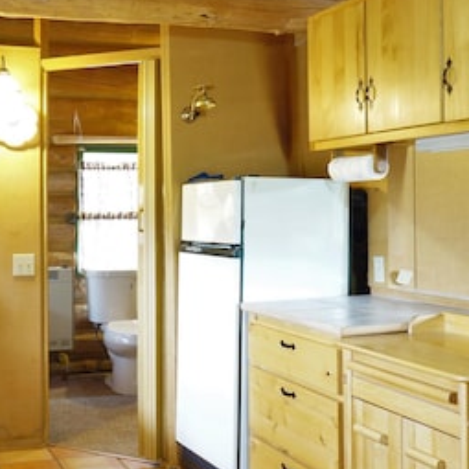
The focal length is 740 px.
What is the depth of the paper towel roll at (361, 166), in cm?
324.3
